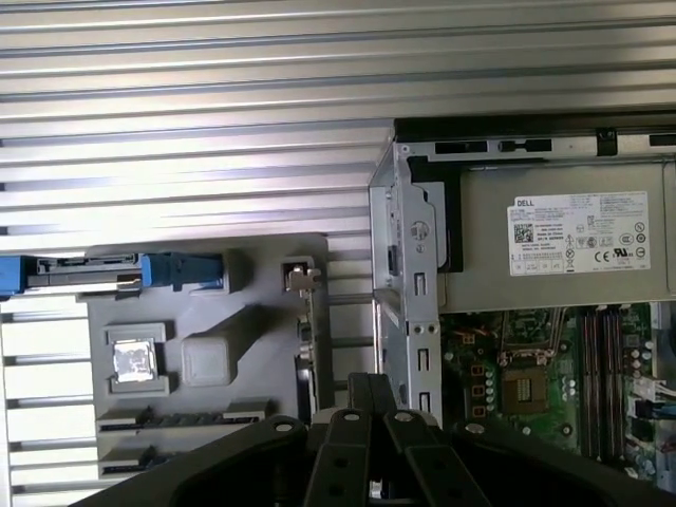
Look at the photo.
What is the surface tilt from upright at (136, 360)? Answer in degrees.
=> 89
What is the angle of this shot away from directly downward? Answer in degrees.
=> 1
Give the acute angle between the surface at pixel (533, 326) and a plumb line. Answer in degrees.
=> 87
